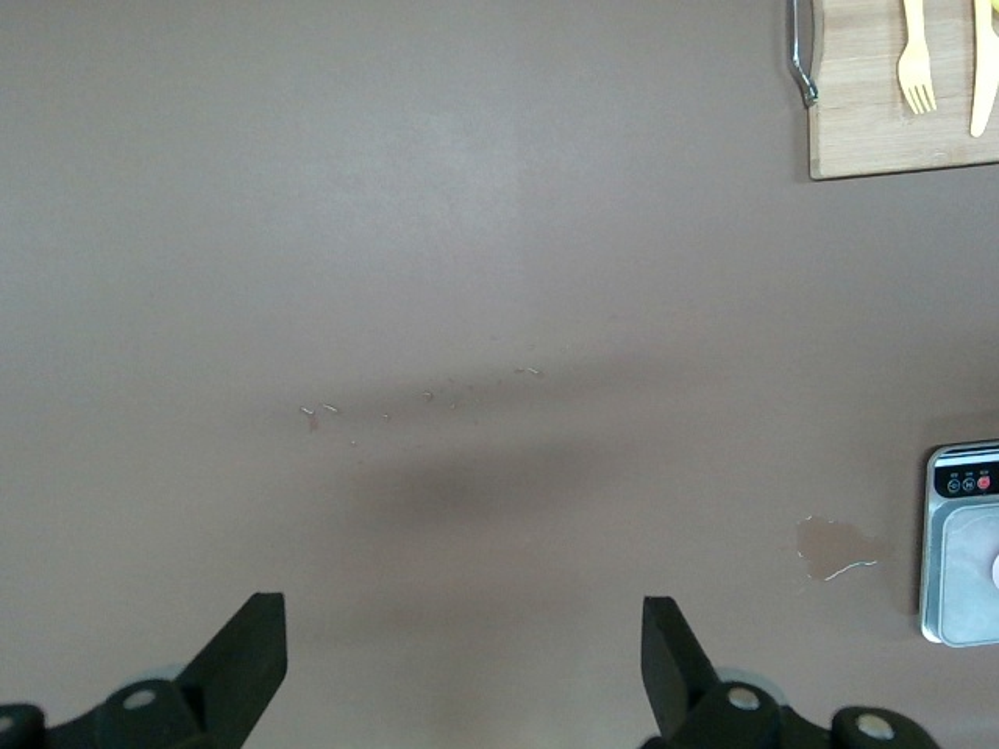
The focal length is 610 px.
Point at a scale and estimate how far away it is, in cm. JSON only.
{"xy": [959, 596], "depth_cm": 57.1}
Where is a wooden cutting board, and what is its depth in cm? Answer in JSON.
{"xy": [865, 131], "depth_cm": 51.7}
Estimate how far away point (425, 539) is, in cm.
56.6
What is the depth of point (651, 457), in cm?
56.4
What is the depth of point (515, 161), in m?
0.507
